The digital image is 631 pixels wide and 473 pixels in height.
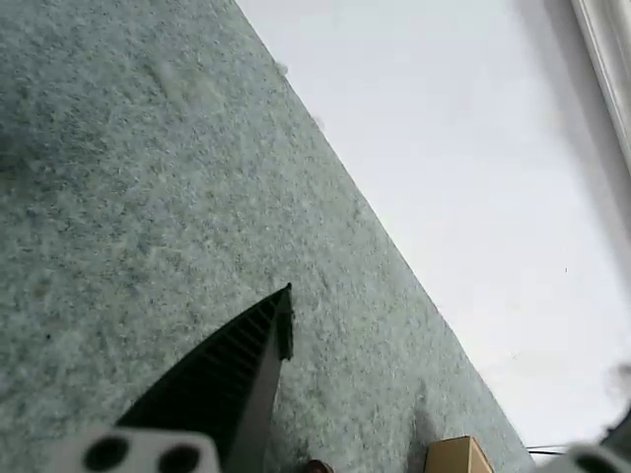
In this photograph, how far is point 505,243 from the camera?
1.601ft

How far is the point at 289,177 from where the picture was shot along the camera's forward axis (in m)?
0.363

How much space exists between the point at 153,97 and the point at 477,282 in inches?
16.21

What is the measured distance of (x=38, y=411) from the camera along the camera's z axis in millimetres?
155

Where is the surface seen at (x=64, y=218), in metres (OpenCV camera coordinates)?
(-0.106, -0.008, 0.189)

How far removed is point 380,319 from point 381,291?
0.034 m

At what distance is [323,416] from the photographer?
0.287 meters

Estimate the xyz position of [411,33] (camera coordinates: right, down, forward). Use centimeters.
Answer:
(8.5, -17.7, 38.6)

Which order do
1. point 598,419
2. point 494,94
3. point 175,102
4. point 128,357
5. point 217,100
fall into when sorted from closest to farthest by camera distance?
point 128,357, point 175,102, point 217,100, point 494,94, point 598,419

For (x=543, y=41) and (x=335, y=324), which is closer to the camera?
(x=335, y=324)

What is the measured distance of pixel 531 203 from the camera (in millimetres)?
455

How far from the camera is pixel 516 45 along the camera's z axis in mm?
377

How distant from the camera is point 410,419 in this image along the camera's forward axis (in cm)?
38.9

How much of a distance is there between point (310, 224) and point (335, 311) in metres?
0.074

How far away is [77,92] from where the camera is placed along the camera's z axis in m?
0.219

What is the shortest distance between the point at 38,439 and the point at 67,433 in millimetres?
10

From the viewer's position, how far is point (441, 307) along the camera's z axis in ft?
1.826

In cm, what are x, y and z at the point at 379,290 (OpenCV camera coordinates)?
(6.3, 5.1, 43.0)

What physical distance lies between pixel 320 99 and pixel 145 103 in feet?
0.708

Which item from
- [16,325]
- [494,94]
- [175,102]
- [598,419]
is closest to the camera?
[16,325]

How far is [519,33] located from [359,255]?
23.2 centimetres

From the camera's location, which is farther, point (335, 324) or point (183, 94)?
point (335, 324)

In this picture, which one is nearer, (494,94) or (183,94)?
(183,94)
